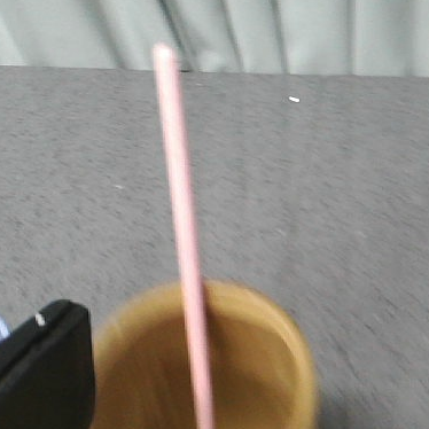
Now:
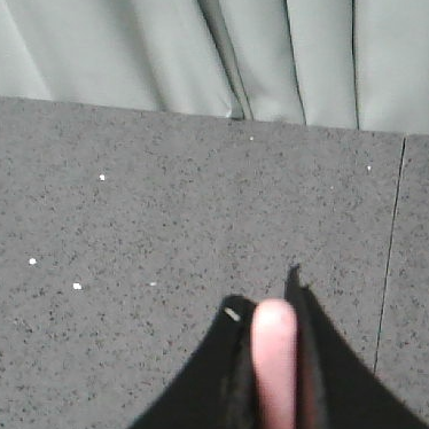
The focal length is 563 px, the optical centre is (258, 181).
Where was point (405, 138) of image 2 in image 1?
[324, 77]
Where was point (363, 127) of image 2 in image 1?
[290, 72]
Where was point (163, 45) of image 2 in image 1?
[120, 10]
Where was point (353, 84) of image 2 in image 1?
[278, 33]
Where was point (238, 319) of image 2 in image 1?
on the gripper
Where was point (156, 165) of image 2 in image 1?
[117, 108]
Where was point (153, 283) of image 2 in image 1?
[116, 186]
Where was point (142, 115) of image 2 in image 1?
[105, 72]
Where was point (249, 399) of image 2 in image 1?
on the gripper
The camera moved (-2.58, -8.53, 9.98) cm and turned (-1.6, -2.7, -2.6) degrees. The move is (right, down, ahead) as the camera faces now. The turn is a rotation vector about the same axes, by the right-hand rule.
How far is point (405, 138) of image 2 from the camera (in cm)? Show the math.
Same point in image 1: (324, 77)
Lens distortion: small
With the camera's turn undone = (324, 77) rotated by (1.6, 2.7, 2.6) degrees = (357, 64)
Shift in y = 64 - 138 = -74 px
Pixels from centre = 64 - 181 = -117 px
Depth = (focal length * move down - pixels from centre * move ahead) / shift = (563 * (-8.53) - (-117) * 9.98) / (-74) = (-4802.39 - (-1167.66)) / (-74) = -3634.73 / (-74) = 49.1 cm
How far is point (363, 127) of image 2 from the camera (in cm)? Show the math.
Same point in image 1: (290, 72)
Lens distortion: small
With the camera's turn undone = (290, 72) rotated by (1.6, 2.7, 2.6) degrees = (322, 57)
Shift in y = 57 - 127 = -70 px
Pixels from centre = 57 - 181 = -124 px
Depth = (focal length * move down - pixels from centre * move ahead) / shift = (563 * (-8.53) - (-124) * 9.98) / (-70) = (-4802.39 - (-1237.52)) / (-70) = -3564.87 / (-70) = 50.9 cm
